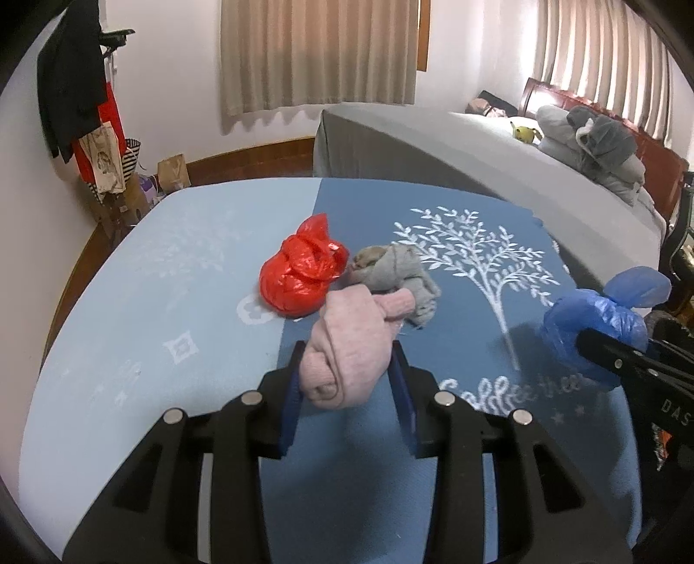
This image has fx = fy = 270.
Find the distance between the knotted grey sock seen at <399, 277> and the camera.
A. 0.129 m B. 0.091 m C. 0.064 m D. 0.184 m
D
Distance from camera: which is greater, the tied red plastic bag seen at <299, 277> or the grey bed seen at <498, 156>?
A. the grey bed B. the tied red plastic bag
A
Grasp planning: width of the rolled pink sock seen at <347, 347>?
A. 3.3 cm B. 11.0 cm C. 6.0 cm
A
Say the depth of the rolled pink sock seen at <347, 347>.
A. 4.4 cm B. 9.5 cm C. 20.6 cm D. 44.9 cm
B
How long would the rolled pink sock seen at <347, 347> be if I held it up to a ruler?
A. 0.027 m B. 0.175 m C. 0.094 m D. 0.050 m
D
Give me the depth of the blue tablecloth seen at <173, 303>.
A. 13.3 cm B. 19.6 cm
B
